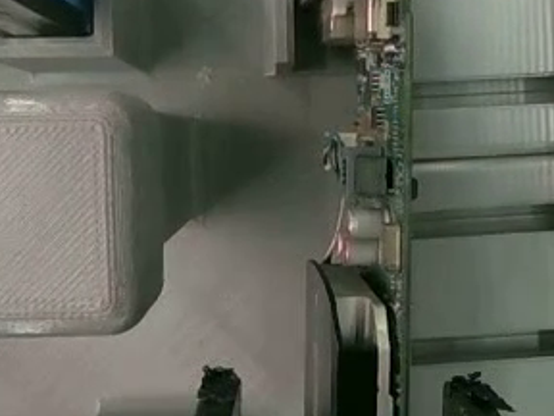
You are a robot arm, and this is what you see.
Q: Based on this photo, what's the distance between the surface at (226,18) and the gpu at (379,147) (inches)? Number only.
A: 3.4
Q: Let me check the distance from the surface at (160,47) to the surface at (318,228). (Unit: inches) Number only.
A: 2.8
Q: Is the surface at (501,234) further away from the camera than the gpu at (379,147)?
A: Yes.
